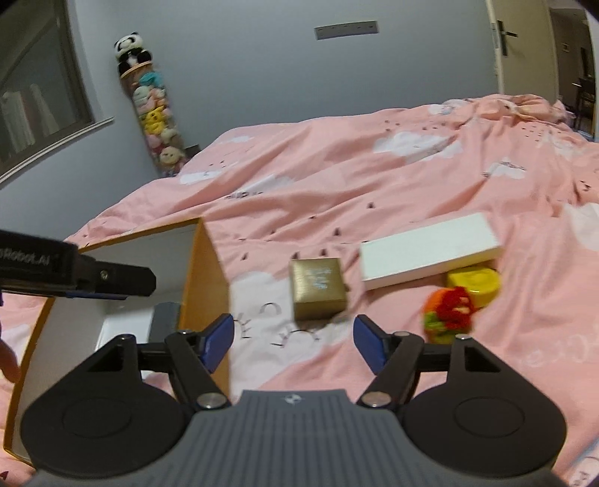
Q: please estimate depth for the long white box near column 427, row 255
Tell me briefly.
A: Somewhere near 270 mm.
Q: please estimate depth for the gold box near column 318, row 288
Tell me briefly.
A: Somewhere near 302 mm.
Q: check: width of the gold box near column 318, row 288 < 26 mm?
A: No
Q: What distance is there between the gold box near column 318, row 288 and the long white box near column 427, row 255? Answer in a sentence.
A: The distance is about 123 mm.
